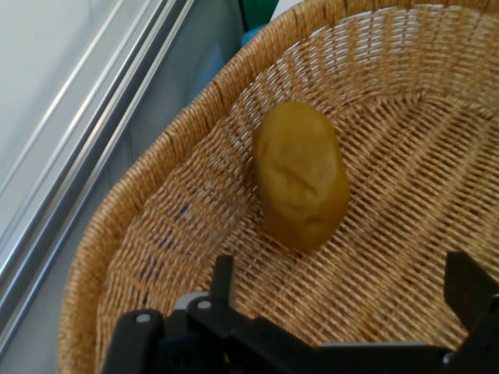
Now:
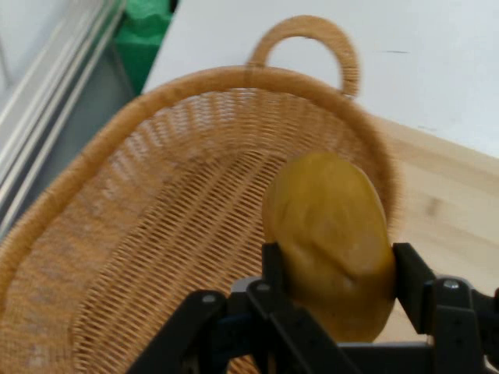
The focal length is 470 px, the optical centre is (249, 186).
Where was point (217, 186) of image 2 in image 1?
[384, 145]
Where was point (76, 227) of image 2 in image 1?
[196, 182]
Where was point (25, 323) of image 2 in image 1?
[128, 307]
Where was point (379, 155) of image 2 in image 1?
out of view
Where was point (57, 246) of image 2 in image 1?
[172, 207]
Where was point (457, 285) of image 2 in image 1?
out of view
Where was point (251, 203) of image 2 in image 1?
[433, 173]
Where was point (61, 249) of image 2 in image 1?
[177, 211]
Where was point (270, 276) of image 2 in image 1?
on the gripper
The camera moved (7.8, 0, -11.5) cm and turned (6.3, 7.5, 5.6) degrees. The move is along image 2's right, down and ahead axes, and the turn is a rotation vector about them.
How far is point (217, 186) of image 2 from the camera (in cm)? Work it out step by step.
In image 1: (384, 145)
Lens distortion: small
With the camera's turn undone = (384, 145) rotated by (-6.3, -7.5, -5.6) degrees = (317, 188)
Disparity in x = 317 - 217 = 100 px
Pixels from centre = 317 - 249 = 68 px
Depth = (focal length * move right - pixels from centre * move ahead) / disparity = (470 * 7.8 - 68 * (-11.5)) / 100 = (3666 - (-782)) / 100 = 4448 / 100 = 44.5 cm
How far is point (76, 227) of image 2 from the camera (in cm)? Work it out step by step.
In image 1: (196, 182)
Lens distortion: small
With the camera's turn undone = (196, 182) rotated by (-6.3, -7.5, -5.6) degrees = (134, 243)
Disparity in x = 134 - 76 = 58 px
Pixels from centre = 134 - 249 = -115 px
Depth = (focal length * move right - pixels from centre * move ahead) / disparity = (470 * 7.8 - (-115) * (-11.5)) / 58 = (3666 - 1322.5) / 58 = 2343.5 / 58 = 40.4 cm
